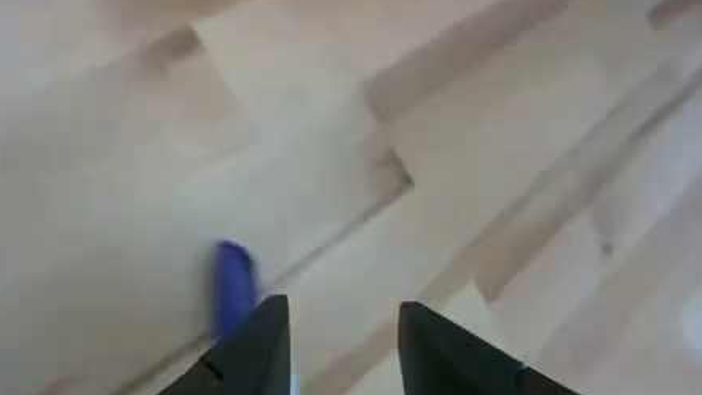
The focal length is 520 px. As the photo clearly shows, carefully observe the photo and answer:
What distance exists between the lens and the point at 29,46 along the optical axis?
145mm

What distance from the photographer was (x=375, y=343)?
0.181 metres

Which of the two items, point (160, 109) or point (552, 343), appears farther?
point (552, 343)

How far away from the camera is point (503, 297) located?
8.38 inches

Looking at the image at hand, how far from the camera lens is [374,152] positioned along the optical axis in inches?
7.70

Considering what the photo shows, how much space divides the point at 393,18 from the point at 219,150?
92 millimetres

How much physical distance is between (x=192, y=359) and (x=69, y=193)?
6.1 centimetres

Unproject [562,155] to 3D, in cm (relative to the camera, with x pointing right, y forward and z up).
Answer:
(9.5, 24.4, 1.9)

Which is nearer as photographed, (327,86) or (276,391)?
(276,391)

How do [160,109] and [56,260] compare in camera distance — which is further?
[160,109]

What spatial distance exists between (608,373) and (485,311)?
74 millimetres

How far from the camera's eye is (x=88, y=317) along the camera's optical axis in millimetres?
139

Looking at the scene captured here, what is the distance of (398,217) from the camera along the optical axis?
0.641 feet

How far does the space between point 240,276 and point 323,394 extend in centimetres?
5.0

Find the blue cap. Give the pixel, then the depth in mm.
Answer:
(233, 282), 157 mm

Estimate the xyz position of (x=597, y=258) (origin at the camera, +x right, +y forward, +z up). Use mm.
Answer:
(111, 243, -28)

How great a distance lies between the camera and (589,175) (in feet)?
0.821

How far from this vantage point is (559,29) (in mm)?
258
